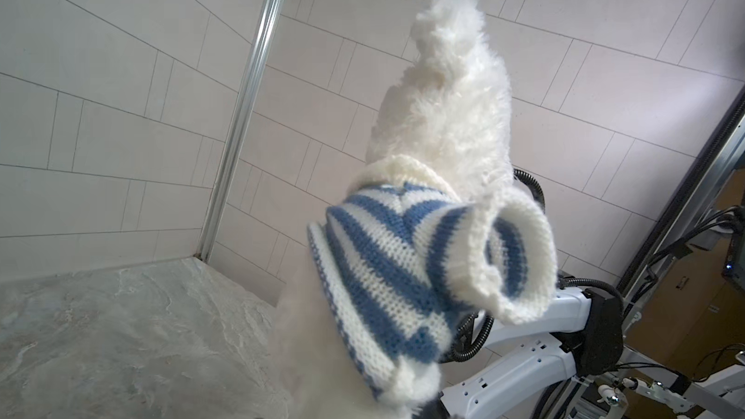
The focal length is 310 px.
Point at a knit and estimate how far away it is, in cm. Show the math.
Pixel: (419, 259)
Edge pixels: (338, 327), (538, 208)
Size in the image = sqrt((538 - 338)^2 + (327 - 208)^2) = 233 px
Physical size: about 8.0 cm
Depth = focal length * physical size / size in the image = 310 * 8.0 / 233 = 10.6 cm
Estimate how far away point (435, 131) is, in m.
0.164
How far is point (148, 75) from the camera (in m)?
0.642
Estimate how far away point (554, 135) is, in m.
0.670
